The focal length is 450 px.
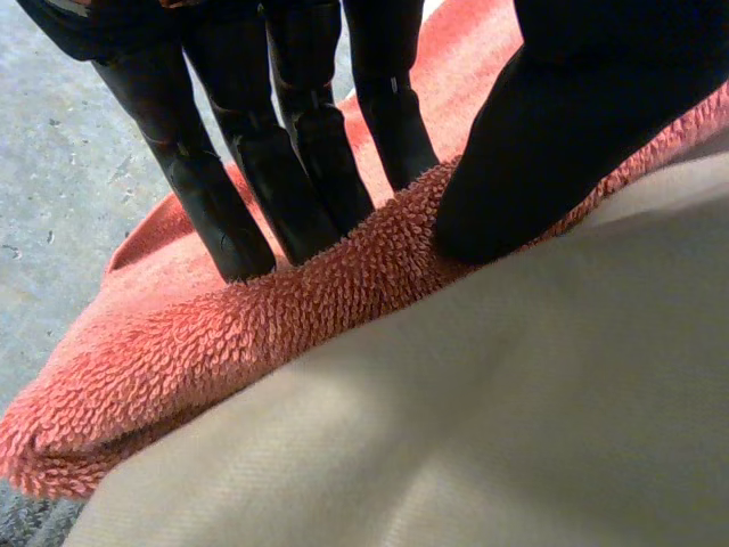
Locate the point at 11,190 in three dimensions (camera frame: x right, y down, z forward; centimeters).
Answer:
(-32.6, -8.0, 40.8)

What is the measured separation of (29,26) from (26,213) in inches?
6.82

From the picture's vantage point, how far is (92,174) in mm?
442

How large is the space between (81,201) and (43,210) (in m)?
0.032

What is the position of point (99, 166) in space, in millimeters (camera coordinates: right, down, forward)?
(-267, -111, 445)

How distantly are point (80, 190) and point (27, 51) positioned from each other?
0.131 meters

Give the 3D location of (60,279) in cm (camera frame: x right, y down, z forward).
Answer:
(-29.5, 0.2, 43.0)

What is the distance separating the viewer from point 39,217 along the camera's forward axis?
42.0cm

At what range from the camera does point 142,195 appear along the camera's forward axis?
466 millimetres

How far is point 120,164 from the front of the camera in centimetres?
45.5

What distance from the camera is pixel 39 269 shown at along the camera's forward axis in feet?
1.380

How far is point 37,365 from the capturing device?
42.1 centimetres

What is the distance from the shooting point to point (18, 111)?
410 mm

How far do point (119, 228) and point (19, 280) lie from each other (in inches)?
3.84

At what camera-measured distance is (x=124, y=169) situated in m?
0.456

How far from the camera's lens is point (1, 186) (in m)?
0.404

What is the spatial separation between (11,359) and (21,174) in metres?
0.172
